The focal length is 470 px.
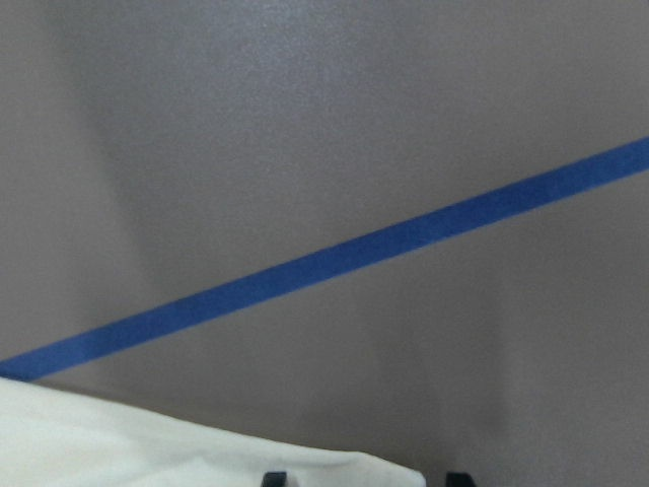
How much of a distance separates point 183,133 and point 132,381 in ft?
0.287

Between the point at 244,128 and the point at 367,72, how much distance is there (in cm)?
4.5

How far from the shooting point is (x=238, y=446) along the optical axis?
158 millimetres

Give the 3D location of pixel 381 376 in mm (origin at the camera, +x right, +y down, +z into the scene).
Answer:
(19, 45, 158)

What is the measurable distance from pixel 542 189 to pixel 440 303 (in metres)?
0.050

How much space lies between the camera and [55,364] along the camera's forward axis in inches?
6.44

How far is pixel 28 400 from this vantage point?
16.3 centimetres

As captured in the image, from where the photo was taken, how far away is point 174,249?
160mm

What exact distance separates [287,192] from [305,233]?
0.60 inches

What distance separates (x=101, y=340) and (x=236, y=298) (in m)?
0.050

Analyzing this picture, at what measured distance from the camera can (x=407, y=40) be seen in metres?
0.155

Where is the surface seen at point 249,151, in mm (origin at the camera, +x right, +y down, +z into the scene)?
(-26, -31, 158)

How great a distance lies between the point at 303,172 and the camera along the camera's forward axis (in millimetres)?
158

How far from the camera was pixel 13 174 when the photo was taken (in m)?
0.163

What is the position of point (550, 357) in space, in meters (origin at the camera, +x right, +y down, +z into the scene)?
(0.074, 0.038, 0.155)

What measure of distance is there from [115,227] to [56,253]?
2.3 cm

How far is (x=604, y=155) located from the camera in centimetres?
15.3

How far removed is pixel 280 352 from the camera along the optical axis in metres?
0.159
